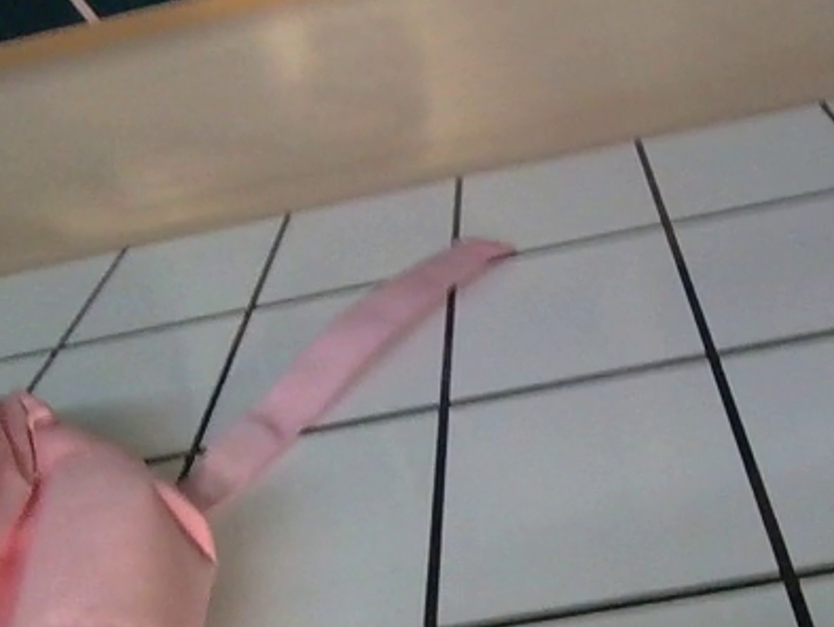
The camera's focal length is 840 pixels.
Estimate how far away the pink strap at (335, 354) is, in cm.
36.2
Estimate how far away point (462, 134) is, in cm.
48.3
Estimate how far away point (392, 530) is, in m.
0.267
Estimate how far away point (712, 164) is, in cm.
41.8
